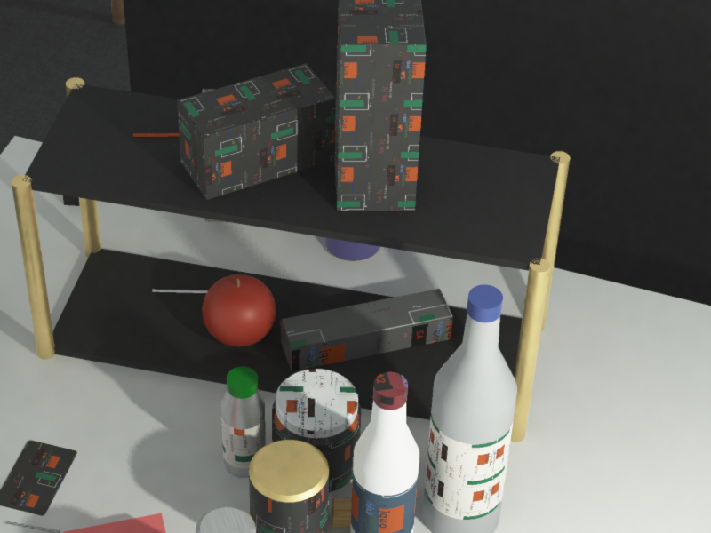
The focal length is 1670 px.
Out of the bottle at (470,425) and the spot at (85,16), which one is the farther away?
spot at (85,16)
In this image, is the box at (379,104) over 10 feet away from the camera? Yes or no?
No.
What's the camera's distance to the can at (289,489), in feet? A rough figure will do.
5
